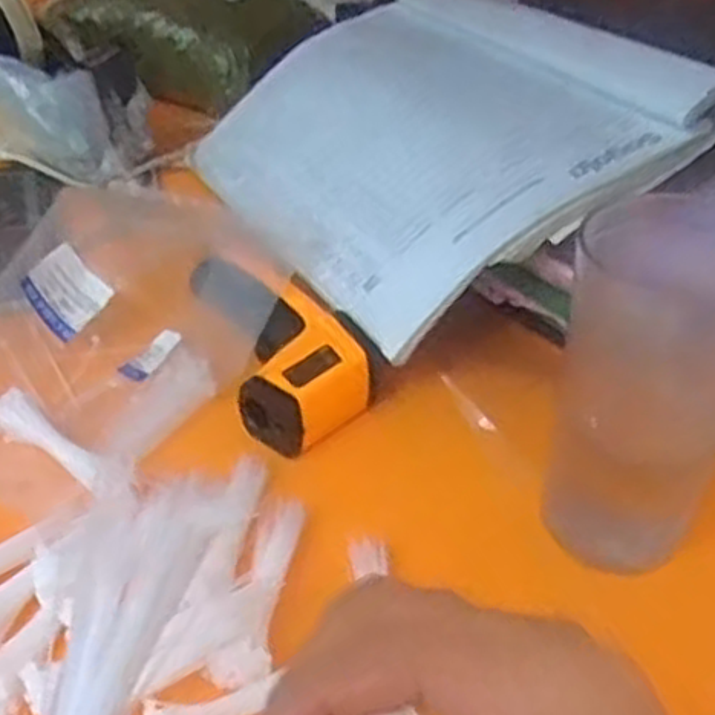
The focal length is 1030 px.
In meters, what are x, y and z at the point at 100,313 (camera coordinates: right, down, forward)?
(-0.143, -0.025, 0.566)

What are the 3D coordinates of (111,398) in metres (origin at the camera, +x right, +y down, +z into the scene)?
(-0.129, 0.022, 0.534)

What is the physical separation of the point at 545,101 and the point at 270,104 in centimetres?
19.9

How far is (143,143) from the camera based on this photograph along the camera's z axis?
716 millimetres

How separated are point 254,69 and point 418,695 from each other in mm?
603

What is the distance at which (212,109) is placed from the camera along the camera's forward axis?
758 mm

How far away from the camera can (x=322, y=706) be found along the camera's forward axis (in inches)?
8.18

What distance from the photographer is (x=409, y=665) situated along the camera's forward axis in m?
0.210

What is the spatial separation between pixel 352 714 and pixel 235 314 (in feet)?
1.246

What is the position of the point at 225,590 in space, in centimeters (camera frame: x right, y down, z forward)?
(-5.5, 9.7, 42.2)

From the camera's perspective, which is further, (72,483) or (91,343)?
(91,343)

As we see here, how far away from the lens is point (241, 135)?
702 millimetres

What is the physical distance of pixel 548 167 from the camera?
548mm

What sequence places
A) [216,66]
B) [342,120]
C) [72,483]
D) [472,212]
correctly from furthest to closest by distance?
[216,66]
[342,120]
[472,212]
[72,483]

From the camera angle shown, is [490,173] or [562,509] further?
[490,173]

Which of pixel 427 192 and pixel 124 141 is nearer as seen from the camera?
pixel 427 192

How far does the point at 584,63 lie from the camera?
1.962ft

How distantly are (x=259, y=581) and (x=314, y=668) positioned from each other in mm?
218

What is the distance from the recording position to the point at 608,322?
50.6 centimetres

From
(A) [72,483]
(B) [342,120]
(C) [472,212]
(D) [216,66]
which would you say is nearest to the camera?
(A) [72,483]

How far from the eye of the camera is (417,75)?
2.120ft

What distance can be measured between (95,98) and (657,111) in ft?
1.139

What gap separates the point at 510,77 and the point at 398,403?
0.717 ft
